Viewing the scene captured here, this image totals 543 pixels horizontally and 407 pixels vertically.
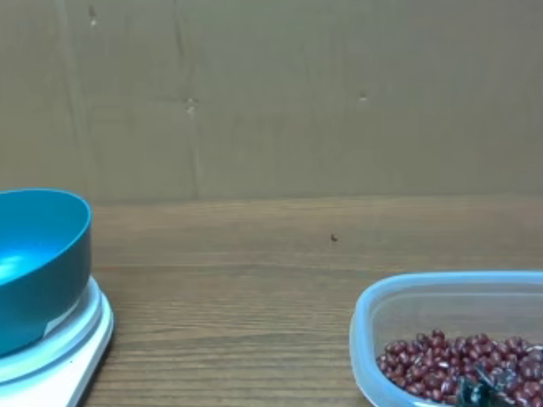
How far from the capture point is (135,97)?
1.994 feet

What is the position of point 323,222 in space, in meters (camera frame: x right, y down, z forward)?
(0.053, 0.020, 0.573)

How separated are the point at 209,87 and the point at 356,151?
17.8 cm

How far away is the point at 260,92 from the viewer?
1.943 feet

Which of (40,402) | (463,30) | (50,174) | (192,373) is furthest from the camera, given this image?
(50,174)

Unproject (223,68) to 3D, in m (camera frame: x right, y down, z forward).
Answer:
(-0.054, -0.148, 0.585)

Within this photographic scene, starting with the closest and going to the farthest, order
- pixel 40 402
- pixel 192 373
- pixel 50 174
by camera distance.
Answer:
pixel 40 402, pixel 192 373, pixel 50 174

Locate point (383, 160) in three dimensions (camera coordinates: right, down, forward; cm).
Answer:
(11.9, -4.7, 60.8)

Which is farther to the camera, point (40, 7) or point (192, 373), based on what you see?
point (40, 7)

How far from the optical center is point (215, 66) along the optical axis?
1.920 ft

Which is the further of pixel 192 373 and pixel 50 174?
pixel 50 174

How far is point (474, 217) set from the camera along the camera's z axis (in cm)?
56.0

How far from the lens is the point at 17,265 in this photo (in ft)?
1.40

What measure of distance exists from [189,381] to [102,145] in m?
0.37

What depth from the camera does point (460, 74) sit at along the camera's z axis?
0.57 m

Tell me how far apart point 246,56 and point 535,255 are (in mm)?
334

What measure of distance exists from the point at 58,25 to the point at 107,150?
0.15 meters

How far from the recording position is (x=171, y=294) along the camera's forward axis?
1.513 ft

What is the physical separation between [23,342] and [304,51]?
1.310ft

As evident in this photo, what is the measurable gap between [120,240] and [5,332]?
0.823ft

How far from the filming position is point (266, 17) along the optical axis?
56.0 centimetres

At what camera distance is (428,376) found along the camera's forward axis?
298 millimetres

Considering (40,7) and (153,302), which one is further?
(40,7)
